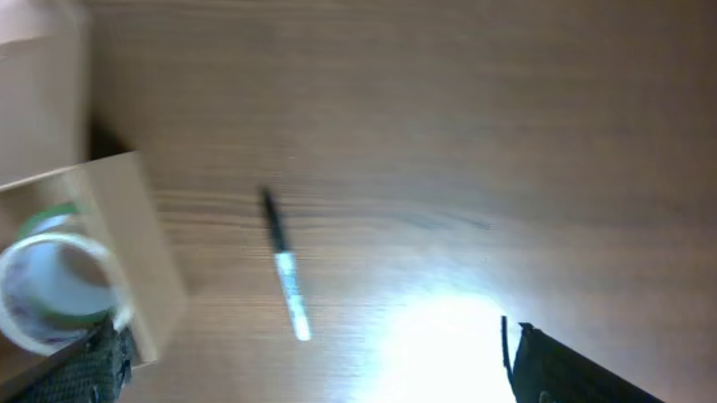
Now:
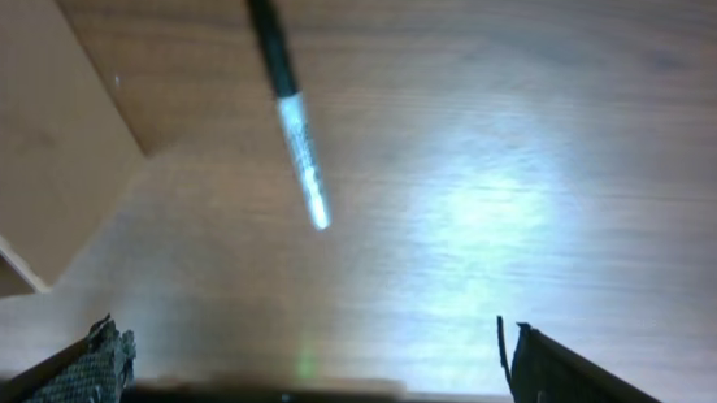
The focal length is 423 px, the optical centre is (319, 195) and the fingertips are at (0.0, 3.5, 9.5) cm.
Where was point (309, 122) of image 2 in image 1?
[292, 268]
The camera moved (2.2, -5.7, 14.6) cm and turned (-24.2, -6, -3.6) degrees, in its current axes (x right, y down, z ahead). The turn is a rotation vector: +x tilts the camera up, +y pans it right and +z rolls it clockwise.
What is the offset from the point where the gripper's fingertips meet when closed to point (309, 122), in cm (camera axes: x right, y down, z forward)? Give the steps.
Same point in image 1: (292, 268)
Lens distortion: small
Corrected for the turn = (292, 268) rotated by (24.2, 6, 3.6) degrees = (338, 86)
Disparity in y = 86 - 122 = -36 px
Pixels from centre = 86 - 195 = -109 px
Depth = (focal length · move down - pixels from centre · move ahead) / disparity = (423 · (-5.7) - (-109) · 14.6) / (-36) = (-2411.1 - (-1591.4)) / (-36) = -819.7 / (-36) = 22.8 cm
Right of the camera = (x - centre x) · depth / focal length = (309 - 319) · 22.8 / 423 = -0.5 cm
Down from the camera = (y - centre y) · depth / focal length = (122 - 195) · 22.8 / 423 = -3.9 cm
From the fingertips = (right, down, depth) - fingertips = (-0.5, -3.9, 22.8) - (0.0, 3.5, 9.5) = (-0.5, -7.4, 13.3) cm
Would the fingertips close on that exact spot? no
